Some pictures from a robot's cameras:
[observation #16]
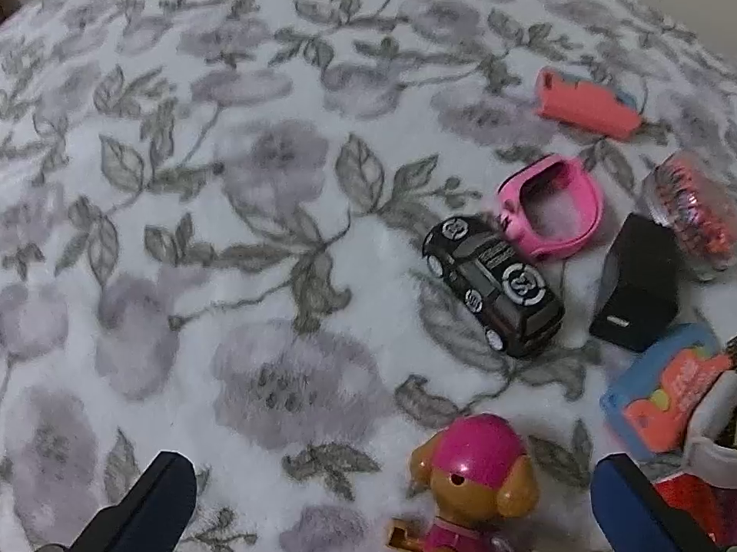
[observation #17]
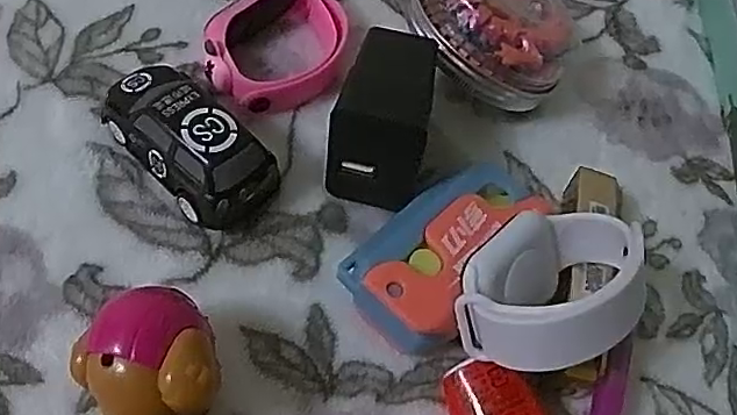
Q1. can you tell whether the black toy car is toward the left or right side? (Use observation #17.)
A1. left

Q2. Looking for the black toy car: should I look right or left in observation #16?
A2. right

